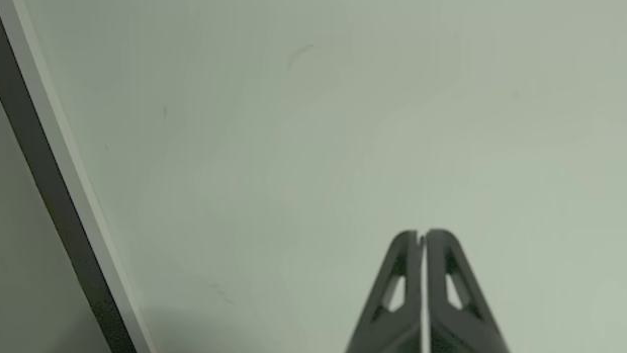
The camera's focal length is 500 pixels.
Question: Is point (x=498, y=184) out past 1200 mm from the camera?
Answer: No

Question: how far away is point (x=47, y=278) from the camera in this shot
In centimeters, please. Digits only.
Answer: 73.7

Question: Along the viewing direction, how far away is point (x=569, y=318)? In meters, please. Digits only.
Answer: 0.680

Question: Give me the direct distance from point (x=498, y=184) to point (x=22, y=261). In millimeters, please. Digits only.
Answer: 616

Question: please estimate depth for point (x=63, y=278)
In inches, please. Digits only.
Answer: 30.1

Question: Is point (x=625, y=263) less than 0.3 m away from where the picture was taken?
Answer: No

